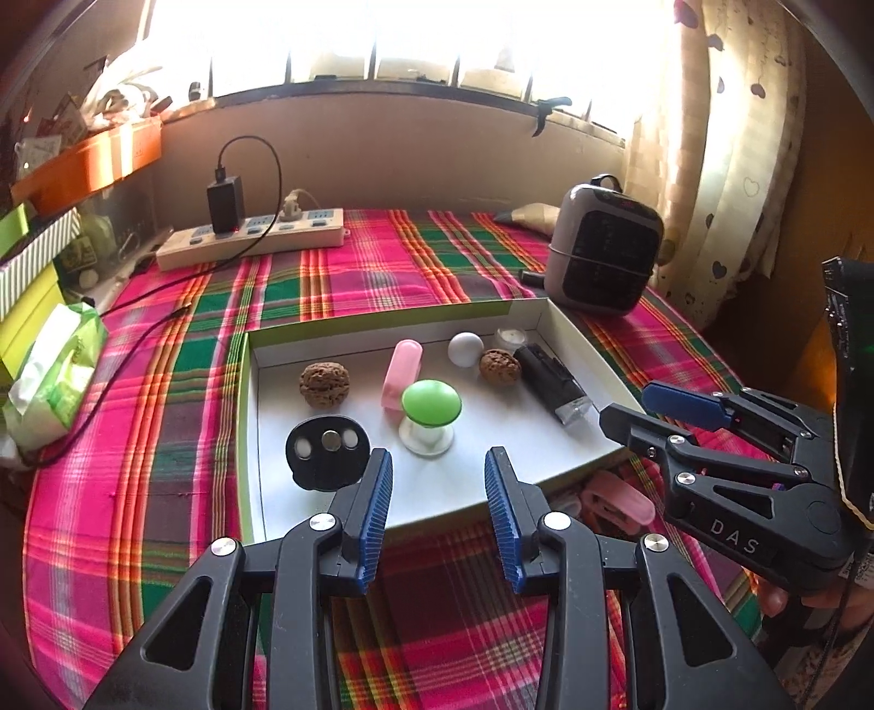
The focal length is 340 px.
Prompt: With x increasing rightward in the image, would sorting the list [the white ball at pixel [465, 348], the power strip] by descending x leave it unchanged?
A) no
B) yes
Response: B

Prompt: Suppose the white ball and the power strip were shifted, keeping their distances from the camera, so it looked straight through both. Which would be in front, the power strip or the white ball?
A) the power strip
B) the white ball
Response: B

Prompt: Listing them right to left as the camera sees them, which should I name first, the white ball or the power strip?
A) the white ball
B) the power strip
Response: A

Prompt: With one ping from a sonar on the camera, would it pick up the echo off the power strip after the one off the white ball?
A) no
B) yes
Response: B

